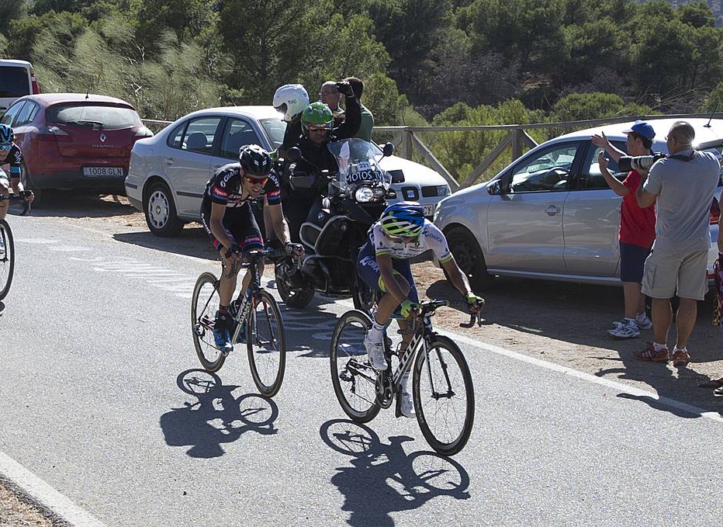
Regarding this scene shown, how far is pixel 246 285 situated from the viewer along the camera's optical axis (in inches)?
310

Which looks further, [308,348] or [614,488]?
[308,348]

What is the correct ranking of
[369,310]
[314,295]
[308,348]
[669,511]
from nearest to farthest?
[669,511]
[369,310]
[308,348]
[314,295]

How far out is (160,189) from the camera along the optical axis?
15.6 meters

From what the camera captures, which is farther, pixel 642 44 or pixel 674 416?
pixel 642 44

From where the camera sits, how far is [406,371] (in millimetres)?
6749

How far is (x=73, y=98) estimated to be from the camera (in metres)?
18.5

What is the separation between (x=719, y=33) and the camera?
63211 millimetres

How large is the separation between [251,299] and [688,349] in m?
3.89

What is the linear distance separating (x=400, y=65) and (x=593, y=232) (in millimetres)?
63506

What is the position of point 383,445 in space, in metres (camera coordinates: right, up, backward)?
(0.13, -1.08, -6.81)

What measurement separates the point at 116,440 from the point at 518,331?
14.9 ft

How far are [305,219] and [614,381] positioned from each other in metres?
3.82

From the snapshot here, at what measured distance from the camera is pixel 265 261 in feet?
25.5

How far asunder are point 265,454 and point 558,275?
529 centimetres

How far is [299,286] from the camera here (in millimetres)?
10786

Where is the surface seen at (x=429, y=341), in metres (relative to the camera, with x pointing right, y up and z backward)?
(0.38, -0.44, -6.54)

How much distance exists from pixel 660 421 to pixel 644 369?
1501 millimetres

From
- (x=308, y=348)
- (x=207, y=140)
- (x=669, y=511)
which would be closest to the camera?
(x=669, y=511)

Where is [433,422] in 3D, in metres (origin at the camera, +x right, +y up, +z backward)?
(0.41, -0.92, -6.66)

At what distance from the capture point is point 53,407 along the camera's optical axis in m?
7.43

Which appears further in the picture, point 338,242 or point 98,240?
point 98,240

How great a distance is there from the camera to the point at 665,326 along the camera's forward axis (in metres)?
9.09
